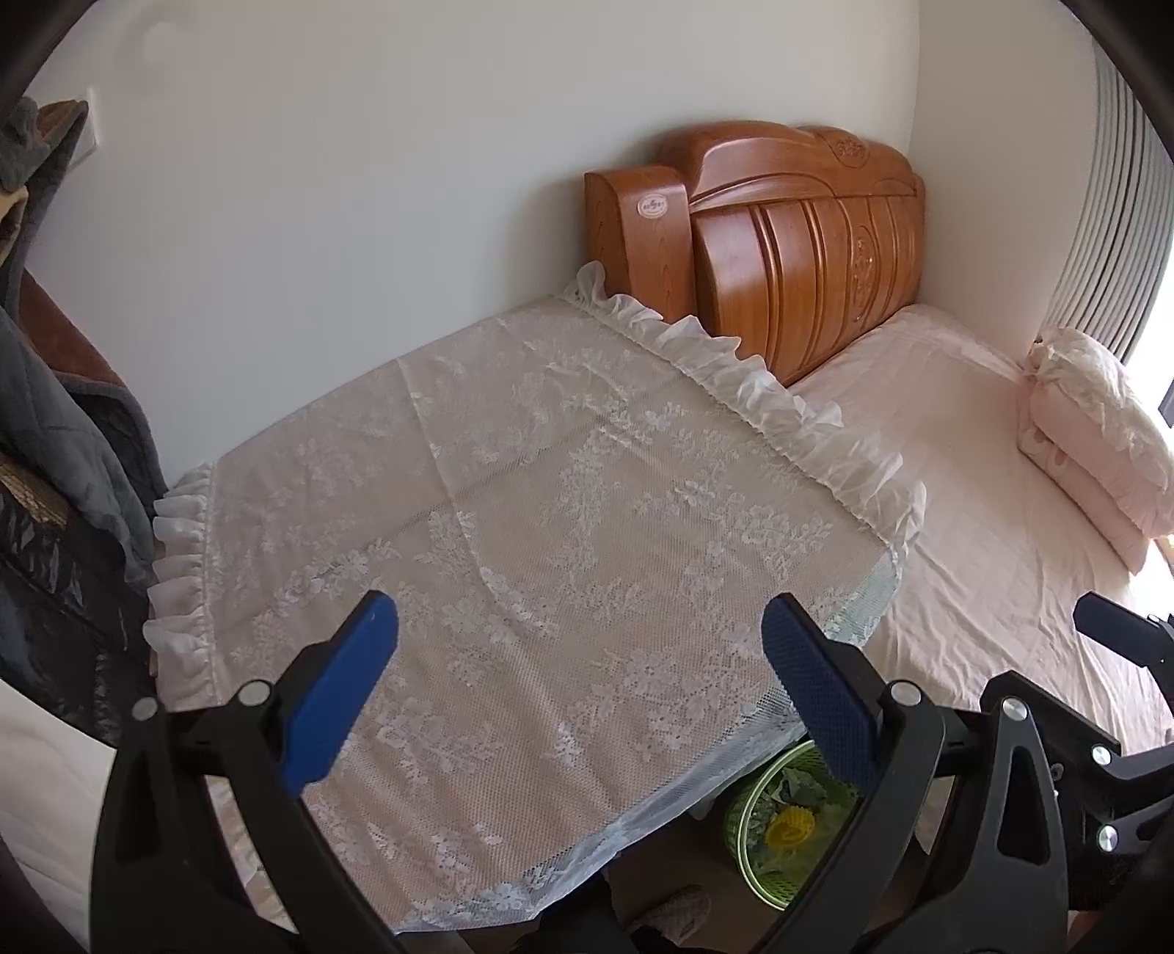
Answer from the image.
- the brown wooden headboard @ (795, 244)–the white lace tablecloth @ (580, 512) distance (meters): 0.723
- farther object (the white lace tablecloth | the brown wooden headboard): brown wooden headboard
